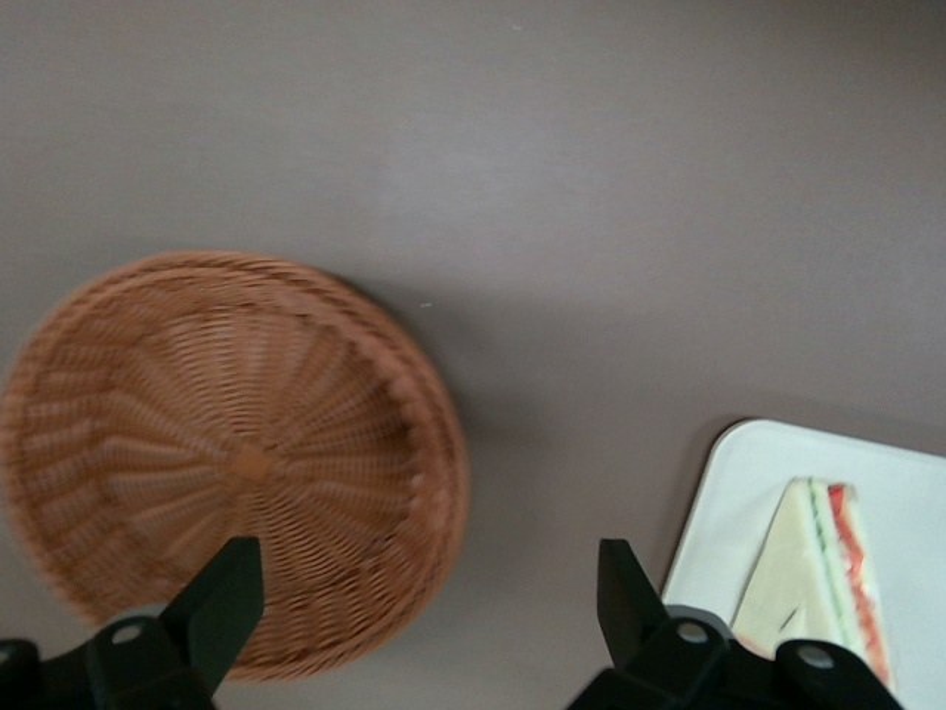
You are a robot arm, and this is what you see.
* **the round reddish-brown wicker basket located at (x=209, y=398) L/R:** left
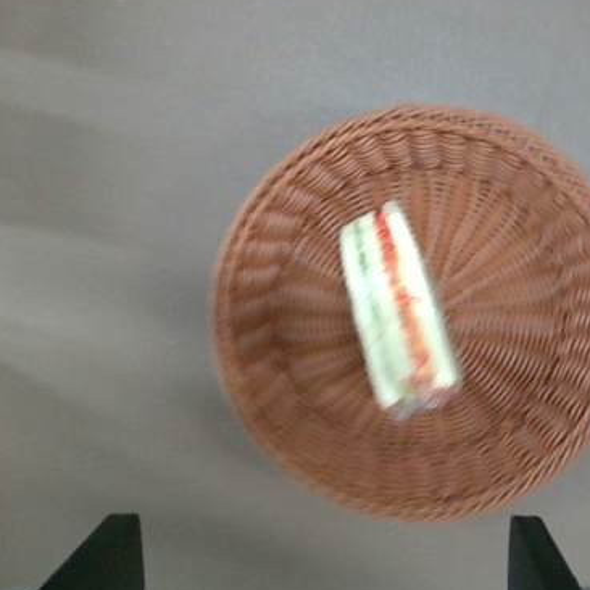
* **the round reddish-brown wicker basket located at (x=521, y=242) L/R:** right
